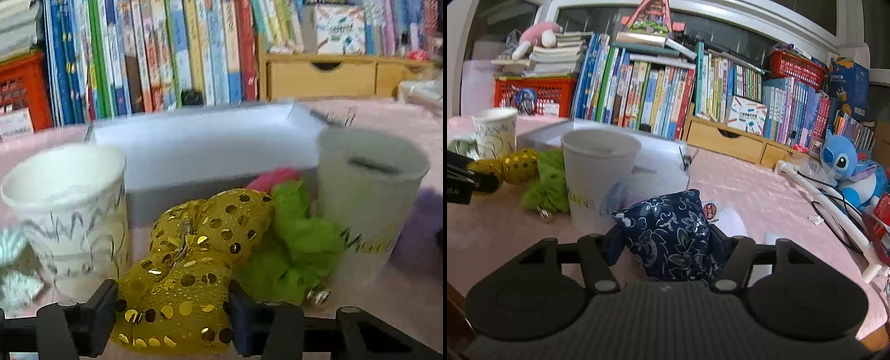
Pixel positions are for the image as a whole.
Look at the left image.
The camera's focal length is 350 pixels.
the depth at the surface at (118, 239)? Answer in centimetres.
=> 19.7
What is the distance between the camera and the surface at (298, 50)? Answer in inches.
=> 24.7
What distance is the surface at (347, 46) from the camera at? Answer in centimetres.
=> 63.6
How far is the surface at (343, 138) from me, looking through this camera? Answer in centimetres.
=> 23.5
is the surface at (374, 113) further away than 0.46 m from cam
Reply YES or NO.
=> YES
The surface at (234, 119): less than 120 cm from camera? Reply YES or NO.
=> YES
